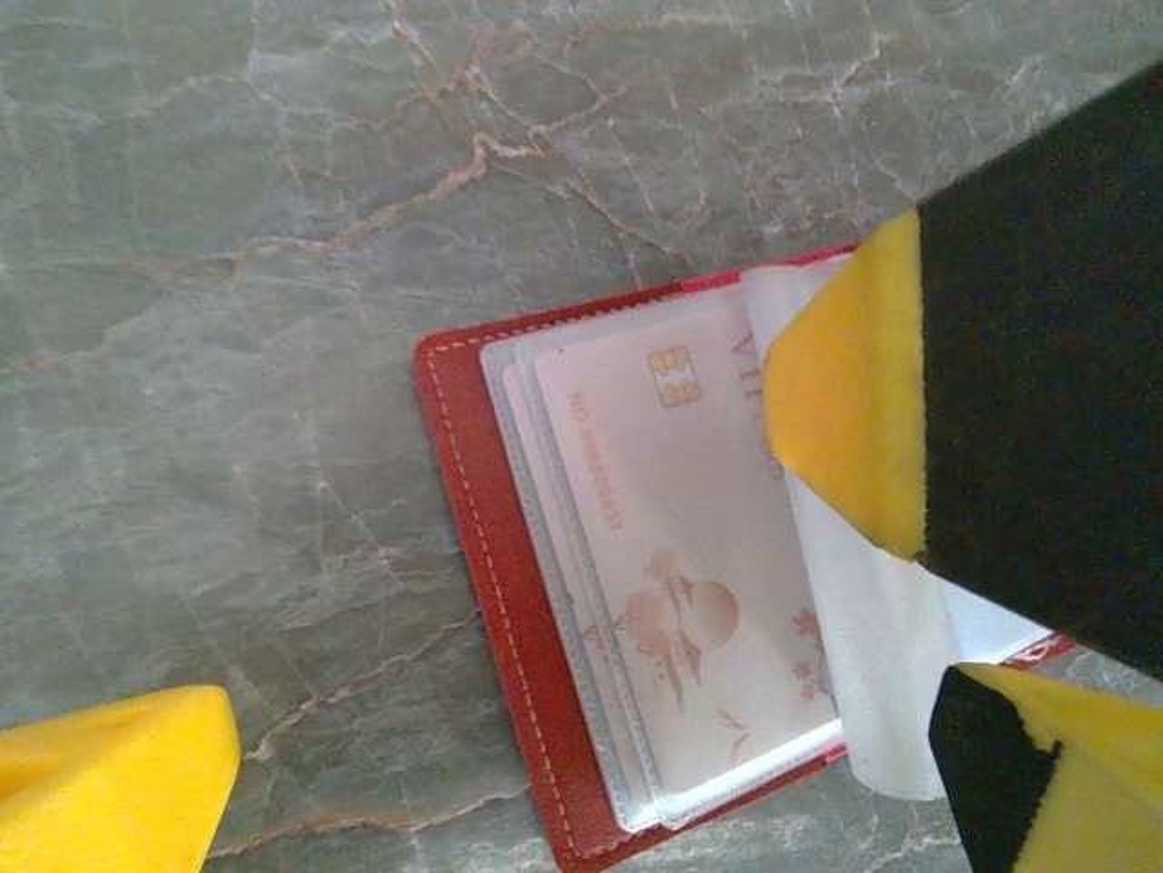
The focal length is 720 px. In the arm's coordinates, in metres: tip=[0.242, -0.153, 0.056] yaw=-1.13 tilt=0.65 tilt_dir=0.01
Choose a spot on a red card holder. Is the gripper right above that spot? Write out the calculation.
Red card holder: pixel (587, 841)
Where the gripper would land: (516, 653)
Gap right in the image ≈ 0.013 m
Gap up in the image ≈ -0.035 m
Image right, in the arm's axes = (cos(yaw), sin(yaw)) = (cos(-1.13), sin(-1.13)) = (0.427, -0.904)
Image up, in the arm's axes = (-sin(yaw), cos(yaw)) = (0.904, 0.427)
Move = gap right × image right + gap up × image up = 0.013 × (0.427, -0.904) + (-0.035) × (0.904, 0.427) = (-0.026, -0.027) m
New position = tip + move = (0.242, -0.153) + (-0.026, -0.027) = (0.216, -0.180) m
Length of the move = √((-0.026)² + (-0.027)²) = 0.037 m
Lined up (within 0.02 m)? 0.037 ≥ 0.02, so no
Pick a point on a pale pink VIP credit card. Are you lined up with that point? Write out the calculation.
Pale pink VIP credit card: pixel (651, 404)
Where the gripper would land: (516, 653)
Gap right in the image ≈ 0.025 m
Gap up in the image ≈ 0.047 m
Image right, in the arm's axes = (cos(yaw), sin(yaw)) = (cos(-1.13), sin(-1.13)) = (0.427, -0.904)
Image up, in the arm's axes = (-sin(yaw), cos(yaw)) = (0.904, 0.427)
Move = gap right × image right + gap up × image up = 0.025 × (0.427, -0.904) + 0.047 × (0.904, 0.427) = (0.053, -0.003) m
New position = tip + move = (0.242, -0.153) + (0.053, -0.003) = (0.295, -0.156) m
Length of the move = √(0.053² + (-0.003)²) = 0.053 m
Lined up (within 0.02 m)? 0.053 ≥ 0.02, so no
